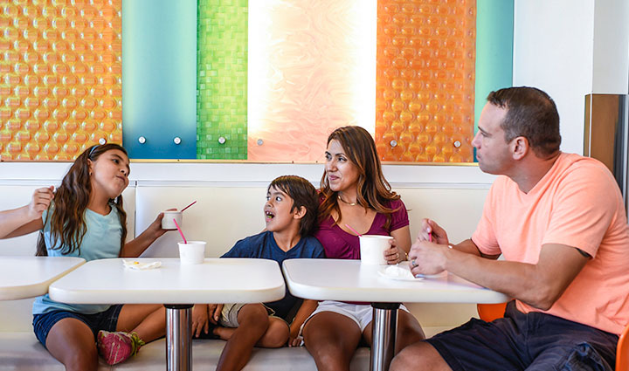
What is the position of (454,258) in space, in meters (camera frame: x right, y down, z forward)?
(0.38, 0.20, 1.43)

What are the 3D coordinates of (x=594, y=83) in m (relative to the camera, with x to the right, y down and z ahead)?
(1.20, -0.44, 2.29)

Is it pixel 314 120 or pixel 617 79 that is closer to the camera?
pixel 617 79

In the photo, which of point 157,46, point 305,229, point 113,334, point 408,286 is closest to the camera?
point 408,286

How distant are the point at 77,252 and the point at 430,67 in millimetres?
1998

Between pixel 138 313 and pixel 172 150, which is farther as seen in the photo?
pixel 172 150

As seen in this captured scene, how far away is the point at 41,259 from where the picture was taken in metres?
1.74

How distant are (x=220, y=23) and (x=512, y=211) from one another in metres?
1.85

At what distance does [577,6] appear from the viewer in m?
2.41

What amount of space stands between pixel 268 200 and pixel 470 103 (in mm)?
1360

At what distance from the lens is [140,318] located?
210cm

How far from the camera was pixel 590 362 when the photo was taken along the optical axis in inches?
55.2

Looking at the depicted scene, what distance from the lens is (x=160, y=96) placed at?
2832 mm

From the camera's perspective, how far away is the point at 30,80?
107 inches

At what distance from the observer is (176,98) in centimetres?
284

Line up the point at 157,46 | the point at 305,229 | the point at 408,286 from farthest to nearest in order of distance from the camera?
the point at 157,46 > the point at 305,229 > the point at 408,286

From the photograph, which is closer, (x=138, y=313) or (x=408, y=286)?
(x=408, y=286)

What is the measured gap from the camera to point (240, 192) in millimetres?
2508

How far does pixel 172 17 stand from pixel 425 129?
4.88 feet

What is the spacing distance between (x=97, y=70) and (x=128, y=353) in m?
1.57

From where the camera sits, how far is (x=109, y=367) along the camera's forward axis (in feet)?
5.94

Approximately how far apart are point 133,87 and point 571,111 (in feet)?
7.12

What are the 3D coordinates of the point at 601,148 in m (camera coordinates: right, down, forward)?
(1.25, -0.16, 2.32)
